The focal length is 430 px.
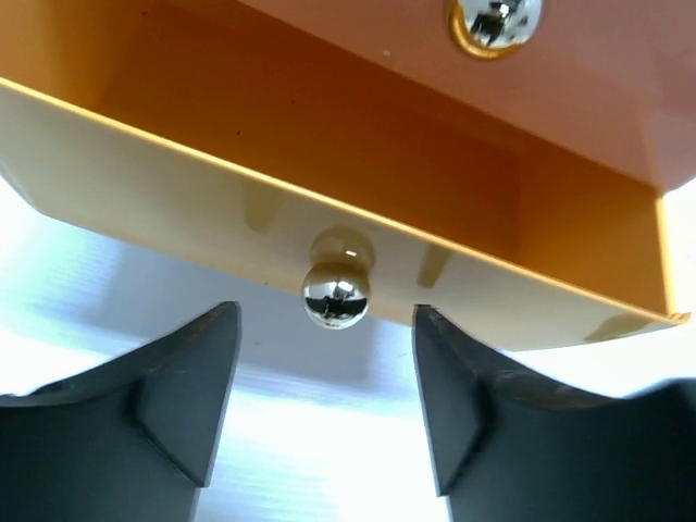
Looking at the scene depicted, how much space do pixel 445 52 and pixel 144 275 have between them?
0.21m

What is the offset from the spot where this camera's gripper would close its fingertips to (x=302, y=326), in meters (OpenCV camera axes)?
(-0.019, 0.023, 0.127)

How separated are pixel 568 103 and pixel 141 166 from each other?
0.400 ft

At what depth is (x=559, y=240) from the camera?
196 mm

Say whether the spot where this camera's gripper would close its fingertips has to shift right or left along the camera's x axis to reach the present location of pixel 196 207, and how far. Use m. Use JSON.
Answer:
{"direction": "left", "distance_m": 0.037}

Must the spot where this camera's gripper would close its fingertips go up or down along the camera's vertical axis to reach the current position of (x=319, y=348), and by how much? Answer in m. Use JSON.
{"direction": "down", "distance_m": 0.037}

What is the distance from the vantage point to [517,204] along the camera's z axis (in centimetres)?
23.2

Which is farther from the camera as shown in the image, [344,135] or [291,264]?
[344,135]

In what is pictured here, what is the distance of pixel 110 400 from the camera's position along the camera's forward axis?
6.9cm

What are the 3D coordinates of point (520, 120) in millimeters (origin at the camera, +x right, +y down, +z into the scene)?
(57, -45, 133)

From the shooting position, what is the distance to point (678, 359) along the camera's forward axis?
382 mm

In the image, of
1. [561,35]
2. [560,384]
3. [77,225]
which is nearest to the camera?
[560,384]

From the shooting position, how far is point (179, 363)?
9.7 cm

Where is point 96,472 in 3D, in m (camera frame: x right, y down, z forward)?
(-0.038, 0.032, 0.066)

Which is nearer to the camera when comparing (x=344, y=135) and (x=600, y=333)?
(x=600, y=333)

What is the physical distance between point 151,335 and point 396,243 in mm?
182

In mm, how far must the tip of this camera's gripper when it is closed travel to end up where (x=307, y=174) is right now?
73

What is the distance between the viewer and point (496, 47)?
9.7 cm

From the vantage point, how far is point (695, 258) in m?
0.43

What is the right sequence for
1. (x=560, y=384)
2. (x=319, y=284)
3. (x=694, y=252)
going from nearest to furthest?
(x=560, y=384) → (x=319, y=284) → (x=694, y=252)

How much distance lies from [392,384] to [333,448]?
0.06m

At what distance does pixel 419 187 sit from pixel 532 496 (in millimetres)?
168

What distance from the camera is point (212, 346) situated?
12.0cm

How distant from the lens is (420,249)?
0.12 m

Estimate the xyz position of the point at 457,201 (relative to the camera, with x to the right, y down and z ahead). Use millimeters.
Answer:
(60, -33, 219)

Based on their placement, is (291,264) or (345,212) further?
(291,264)
